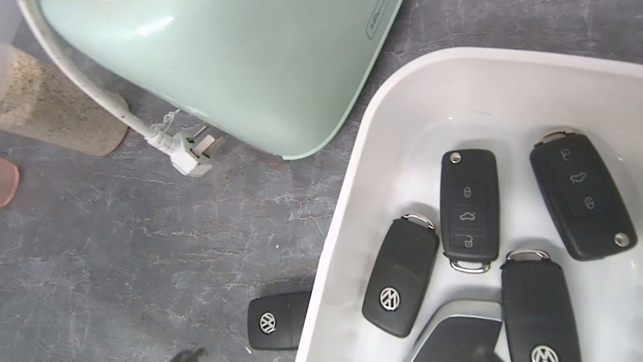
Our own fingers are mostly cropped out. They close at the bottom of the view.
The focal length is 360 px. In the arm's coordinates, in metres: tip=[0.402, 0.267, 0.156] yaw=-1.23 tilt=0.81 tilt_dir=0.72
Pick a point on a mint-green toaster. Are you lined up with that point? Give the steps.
Mint-green toaster: at (250, 31)
Going straight down, the gripper lands at: (418, 308)
Offset right in the image ≈ -0.050 m
Offset up in the image ≈ 0.116 m
Image right, in the arm's axes = (cos(yaw), sin(yaw)) = (cos(-1.23), sin(-1.23)) = (0.334, -0.942)
Image up, in the arm's axes = (-sin(yaw), cos(yaw)) = (0.942, 0.334)
Move = offset right · image right + offset up · image up = -0.050 · (0.334, -0.942) + 0.116 · (0.942, 0.334) = (0.093, 0.086) m
Target = tip + move = (0.402, 0.267) + (0.093, 0.086) = (0.495, 0.353) m
Distance to move = √(0.093² + 0.086²) = 0.127 m
Lined up (within 0.02 m)? 0.127 ≥ 0.02, so no
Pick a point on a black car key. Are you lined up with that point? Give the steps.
Black car key: at (581, 194)
Going straight down, the gripper lands at: (418, 308)
Offset right in the image ≈ 0.092 m
Offset up in the image ≈ 0.057 m
Image right, in the arm's axes = (cos(yaw), sin(yaw)) = (cos(-1.23), sin(-1.23)) = (0.334, -0.942)
Image up, in the arm's axes = (-sin(yaw), cos(yaw)) = (0.942, 0.334)
Move = offset right · image right + offset up · image up = 0.092 · (0.334, -0.942) + 0.057 · (0.942, 0.334) = (0.084, -0.068) m
Target = tip + move = (0.402, 0.267) + (0.084, -0.068) = (0.486, 0.199) m
Distance to move = √(0.084² + (-0.068)²) = 0.108 m
Lined up (within 0.02 m)? 0.108 ≥ 0.02, so no
